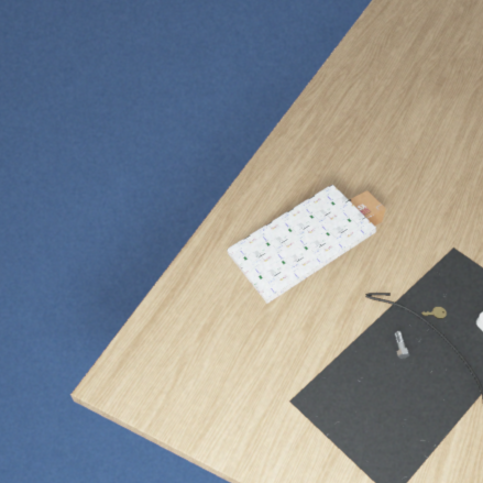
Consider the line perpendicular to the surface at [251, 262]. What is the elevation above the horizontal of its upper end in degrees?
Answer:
80°.
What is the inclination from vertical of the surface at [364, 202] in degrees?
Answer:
90°.
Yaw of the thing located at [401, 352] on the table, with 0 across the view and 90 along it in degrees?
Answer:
86°.
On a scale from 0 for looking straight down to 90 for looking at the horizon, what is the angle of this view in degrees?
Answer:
39°.
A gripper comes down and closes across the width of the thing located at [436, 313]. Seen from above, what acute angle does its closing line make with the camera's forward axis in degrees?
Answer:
21°.
